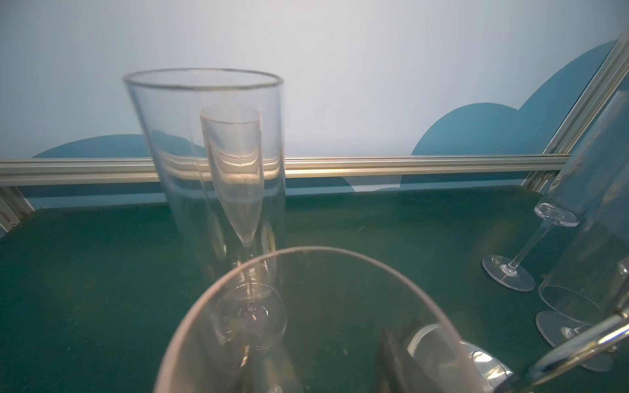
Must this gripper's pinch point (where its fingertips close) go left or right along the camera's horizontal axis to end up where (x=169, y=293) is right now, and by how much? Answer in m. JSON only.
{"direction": "left", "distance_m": 0.178}

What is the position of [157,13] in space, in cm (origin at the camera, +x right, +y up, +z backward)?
(-20.1, 25.5, -29.3)

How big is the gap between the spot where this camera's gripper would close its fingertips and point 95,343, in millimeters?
273

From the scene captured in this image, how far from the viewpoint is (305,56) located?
1.169 ft

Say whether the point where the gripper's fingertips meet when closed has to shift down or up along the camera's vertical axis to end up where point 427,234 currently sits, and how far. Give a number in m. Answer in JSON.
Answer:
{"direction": "up", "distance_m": 0.024}

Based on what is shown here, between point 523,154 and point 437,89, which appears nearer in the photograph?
point 437,89

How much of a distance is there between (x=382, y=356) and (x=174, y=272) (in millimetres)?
324

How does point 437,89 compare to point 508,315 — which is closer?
point 508,315

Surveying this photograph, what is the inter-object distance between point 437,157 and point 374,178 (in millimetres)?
147

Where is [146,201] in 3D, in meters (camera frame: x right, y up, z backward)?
(-0.310, 0.032, -0.418)

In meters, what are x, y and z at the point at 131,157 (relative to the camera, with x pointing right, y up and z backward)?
(-0.307, 0.100, -0.380)

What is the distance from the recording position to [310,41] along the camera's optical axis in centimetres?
34.6

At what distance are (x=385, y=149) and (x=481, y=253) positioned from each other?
258mm

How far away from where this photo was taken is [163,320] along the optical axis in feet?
0.84

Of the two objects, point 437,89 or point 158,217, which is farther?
point 437,89

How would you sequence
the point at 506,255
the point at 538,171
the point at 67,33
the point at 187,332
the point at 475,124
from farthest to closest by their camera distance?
the point at 538,171, the point at 475,124, the point at 506,255, the point at 67,33, the point at 187,332

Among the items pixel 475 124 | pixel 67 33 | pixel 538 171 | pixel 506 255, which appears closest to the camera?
pixel 67 33

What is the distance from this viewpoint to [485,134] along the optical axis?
20.44 inches

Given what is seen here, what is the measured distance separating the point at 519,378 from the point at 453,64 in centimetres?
48.1

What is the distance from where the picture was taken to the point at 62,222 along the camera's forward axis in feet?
1.21

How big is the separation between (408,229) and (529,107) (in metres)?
0.41

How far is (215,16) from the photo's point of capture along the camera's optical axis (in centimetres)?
30.7

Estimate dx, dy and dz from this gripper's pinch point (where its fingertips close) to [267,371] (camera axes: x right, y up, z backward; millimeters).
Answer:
(-13, 3, 20)

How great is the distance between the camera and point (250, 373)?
0.212 ft

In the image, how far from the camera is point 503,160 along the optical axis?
1.709ft

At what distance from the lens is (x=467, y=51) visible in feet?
1.33

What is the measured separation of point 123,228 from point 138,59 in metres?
0.24
